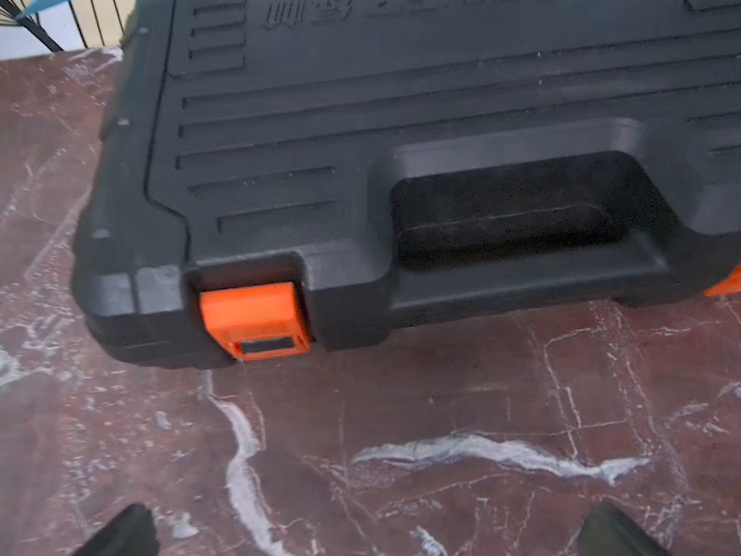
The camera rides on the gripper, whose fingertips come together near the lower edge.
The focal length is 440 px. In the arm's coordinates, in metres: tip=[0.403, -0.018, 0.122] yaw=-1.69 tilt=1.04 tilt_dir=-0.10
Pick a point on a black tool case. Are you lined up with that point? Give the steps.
Black tool case: pixel (497, 111)
Where the gripper would land if lowered vertically: (379, 555)
Offset right in the picture ≈ 0.055 m
Offset up in the picture ≈ 0.154 m
Picture right, in the arm's axes = (cos(yaw), sin(yaw)) = (cos(-1.69), sin(-1.69)) = (-0.119, -0.993)
Picture up, in the arm's axes = (-sin(yaw), cos(yaw)) = (0.993, -0.119)
Move = offset right × picture right + offset up × picture up = 0.055 × (-0.119, -0.993) + 0.154 × (0.993, -0.119) = (0.146, -0.073) m
Target = tip + move = (0.403, -0.018) + (0.146, -0.073) = (0.549, -0.091) m
Distance to move = √(0.146² + (-0.073)²) = 0.163 m
Lined up (within 0.02 m)? 0.163 ≥ 0.02, so no
